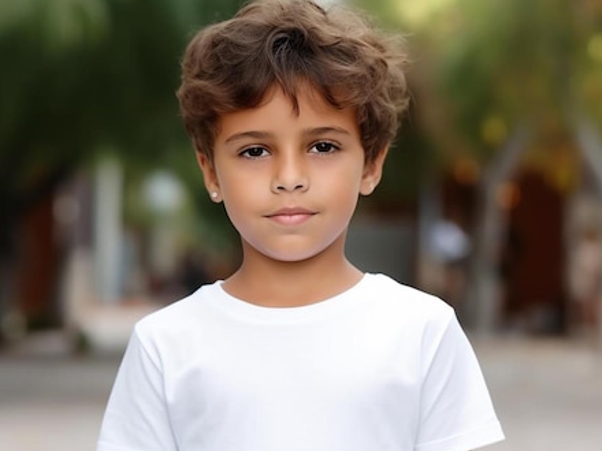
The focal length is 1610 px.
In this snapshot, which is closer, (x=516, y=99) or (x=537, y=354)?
(x=516, y=99)

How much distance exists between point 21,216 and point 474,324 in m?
8.28

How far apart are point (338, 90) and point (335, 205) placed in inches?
6.2

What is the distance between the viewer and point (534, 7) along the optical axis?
1344cm

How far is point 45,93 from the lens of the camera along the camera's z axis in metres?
13.1

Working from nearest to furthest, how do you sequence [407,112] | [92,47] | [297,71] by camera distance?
[297,71] < [407,112] < [92,47]

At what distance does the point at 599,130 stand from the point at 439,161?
6074mm

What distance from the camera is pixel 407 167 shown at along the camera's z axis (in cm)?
2628

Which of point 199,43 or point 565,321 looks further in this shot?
point 565,321

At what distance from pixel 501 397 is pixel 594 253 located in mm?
9401

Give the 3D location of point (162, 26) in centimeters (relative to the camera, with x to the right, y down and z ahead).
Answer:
(-109, -156, 1259)

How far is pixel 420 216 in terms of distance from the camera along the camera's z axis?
31.4m

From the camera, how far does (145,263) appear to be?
57.2 metres

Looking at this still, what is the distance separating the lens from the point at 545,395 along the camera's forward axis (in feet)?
47.5

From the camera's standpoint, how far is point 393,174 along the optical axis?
26.5 meters

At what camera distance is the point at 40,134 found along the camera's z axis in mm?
14252

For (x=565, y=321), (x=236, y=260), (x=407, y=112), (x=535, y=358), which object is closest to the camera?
(x=407, y=112)

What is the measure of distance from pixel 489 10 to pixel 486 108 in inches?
249

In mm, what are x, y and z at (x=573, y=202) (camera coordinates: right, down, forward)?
(4082, -337, 24073)

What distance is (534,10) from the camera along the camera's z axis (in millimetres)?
13471

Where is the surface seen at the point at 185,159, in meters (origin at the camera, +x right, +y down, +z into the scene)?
(-1.26, -0.73, 17.55)

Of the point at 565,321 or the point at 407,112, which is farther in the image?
the point at 565,321

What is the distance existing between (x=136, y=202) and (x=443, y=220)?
67.8 feet
